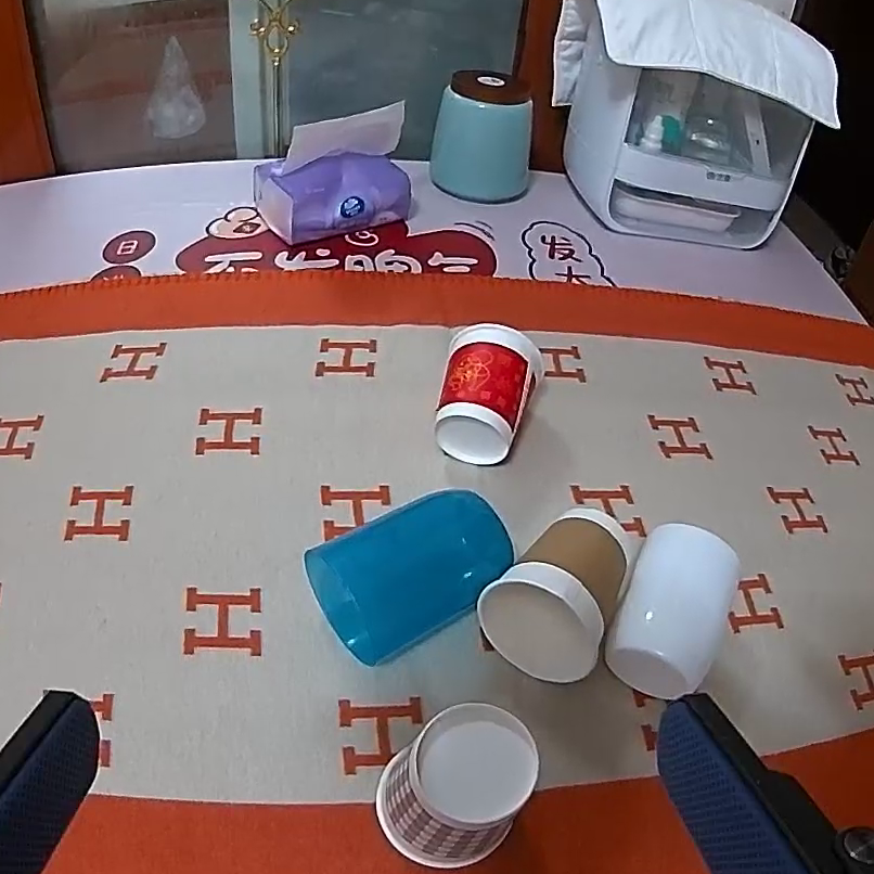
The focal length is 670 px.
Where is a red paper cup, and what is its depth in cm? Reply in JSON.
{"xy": [485, 408], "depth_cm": 41.4}
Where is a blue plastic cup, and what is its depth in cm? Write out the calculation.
Position in the image: (409, 576)
Opposite edges: (386, 511), (442, 629)
Apparent size = sqrt((442 - 386)**2 + (629 - 511)**2) = 131 px
True size ~ 7.0 cm
Distance from the camera = focal length * true size / apparent size = 670 * 7.0 / 131 = 35.8 cm
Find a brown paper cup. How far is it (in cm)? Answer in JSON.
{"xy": [555, 608], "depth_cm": 32.7}
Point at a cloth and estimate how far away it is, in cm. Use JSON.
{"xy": [698, 33], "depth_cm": 45.6}
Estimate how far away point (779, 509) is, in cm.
44.5
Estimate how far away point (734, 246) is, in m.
0.670
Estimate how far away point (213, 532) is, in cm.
41.3
